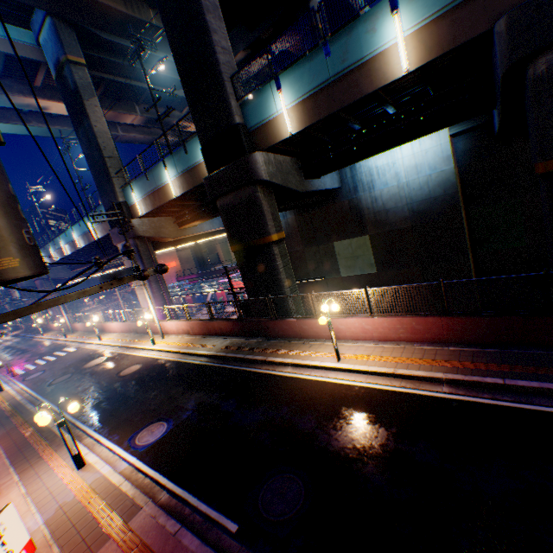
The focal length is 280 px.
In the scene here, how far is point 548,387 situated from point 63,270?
56165 mm

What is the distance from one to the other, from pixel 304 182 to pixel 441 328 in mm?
11329

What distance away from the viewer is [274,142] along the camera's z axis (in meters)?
13.6

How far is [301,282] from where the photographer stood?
2609cm

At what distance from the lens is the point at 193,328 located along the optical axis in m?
18.6

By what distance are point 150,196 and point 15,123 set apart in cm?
2187

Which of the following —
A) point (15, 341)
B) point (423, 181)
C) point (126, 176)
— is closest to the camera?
point (423, 181)

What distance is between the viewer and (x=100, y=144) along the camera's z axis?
21.9m

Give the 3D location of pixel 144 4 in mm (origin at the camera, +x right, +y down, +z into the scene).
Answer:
(-10790, -22251, 22641)

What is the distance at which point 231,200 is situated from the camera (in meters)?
15.4

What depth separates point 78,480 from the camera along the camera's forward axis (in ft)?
26.3

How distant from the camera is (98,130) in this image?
21938 mm

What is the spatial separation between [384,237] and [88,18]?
27702 mm

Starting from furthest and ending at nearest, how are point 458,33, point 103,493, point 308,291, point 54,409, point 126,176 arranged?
1. point 308,291
2. point 126,176
3. point 54,409
4. point 458,33
5. point 103,493

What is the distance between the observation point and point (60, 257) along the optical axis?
36.6 m

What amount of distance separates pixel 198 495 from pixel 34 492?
17.8 feet

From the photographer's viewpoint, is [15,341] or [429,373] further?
[15,341]

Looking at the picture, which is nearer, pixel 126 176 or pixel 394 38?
pixel 394 38

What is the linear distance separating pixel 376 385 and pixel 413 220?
1411 cm

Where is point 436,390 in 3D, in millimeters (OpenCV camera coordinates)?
(4531, 3236, 7816)

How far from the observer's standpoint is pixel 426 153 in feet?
57.4

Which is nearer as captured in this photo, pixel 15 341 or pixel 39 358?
pixel 39 358

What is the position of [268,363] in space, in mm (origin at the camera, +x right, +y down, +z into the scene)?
(-363, 3842, 12234)
